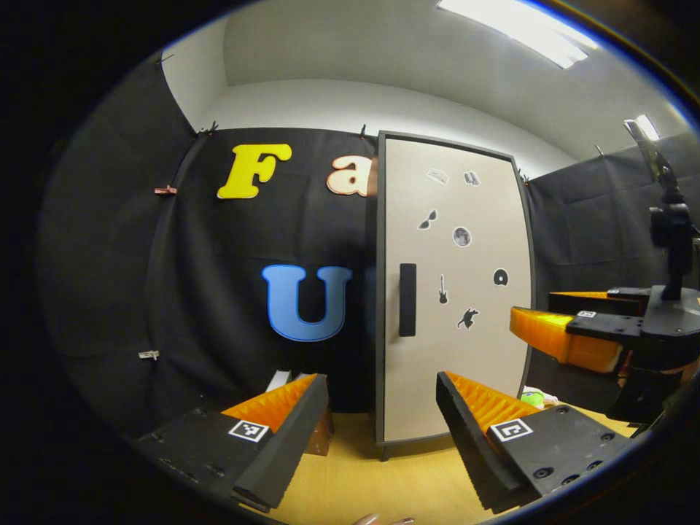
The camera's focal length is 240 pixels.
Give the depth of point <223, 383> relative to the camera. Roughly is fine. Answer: About 72cm from the camera.
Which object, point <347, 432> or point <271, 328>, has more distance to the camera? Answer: Point <271, 328>.
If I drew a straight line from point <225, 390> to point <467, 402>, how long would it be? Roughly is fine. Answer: Around 99cm.
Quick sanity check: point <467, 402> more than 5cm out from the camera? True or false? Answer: true
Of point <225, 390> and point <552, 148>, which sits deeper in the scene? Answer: I think point <552, 148>.
